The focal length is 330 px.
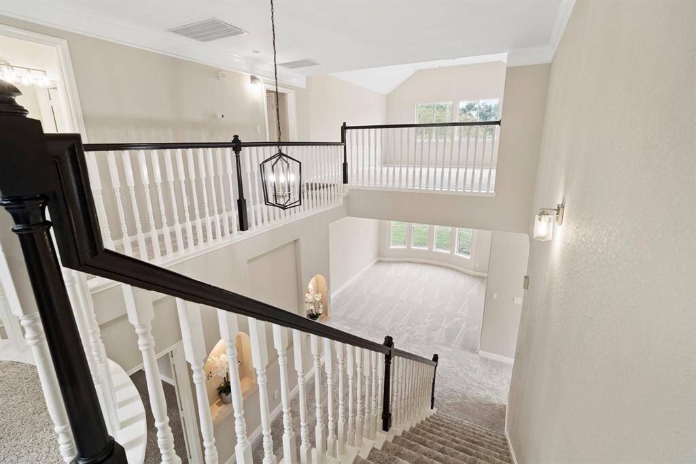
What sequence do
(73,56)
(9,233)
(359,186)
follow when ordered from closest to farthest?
(9,233) → (73,56) → (359,186)

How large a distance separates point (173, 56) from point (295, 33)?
1541 millimetres

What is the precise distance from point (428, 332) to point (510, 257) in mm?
2461

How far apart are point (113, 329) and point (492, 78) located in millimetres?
9676

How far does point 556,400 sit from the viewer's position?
1.80 m

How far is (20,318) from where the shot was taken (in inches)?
23.4

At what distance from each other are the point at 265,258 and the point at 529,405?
331 cm

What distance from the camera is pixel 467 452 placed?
10.1 ft

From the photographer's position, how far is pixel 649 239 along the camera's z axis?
0.90 meters

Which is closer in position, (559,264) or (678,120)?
(678,120)

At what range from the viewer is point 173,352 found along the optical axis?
3158mm

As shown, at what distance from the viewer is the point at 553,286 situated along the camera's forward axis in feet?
7.25

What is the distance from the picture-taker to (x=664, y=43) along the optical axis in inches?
35.0

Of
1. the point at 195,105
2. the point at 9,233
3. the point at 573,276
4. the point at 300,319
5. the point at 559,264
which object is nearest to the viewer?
the point at 9,233

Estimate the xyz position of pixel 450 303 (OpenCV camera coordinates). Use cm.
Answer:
(267, 185, 851)

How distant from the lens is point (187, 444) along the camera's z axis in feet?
11.1

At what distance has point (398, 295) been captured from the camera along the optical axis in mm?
8891

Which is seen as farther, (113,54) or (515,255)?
(515,255)

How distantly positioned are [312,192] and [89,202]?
4.48 m

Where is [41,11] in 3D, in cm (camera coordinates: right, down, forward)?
(-277, -199, 294)

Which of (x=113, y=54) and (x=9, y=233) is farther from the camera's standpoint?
(x=113, y=54)

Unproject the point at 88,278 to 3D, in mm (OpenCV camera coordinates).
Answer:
(-1973, 353, 2475)

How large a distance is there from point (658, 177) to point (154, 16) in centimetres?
435
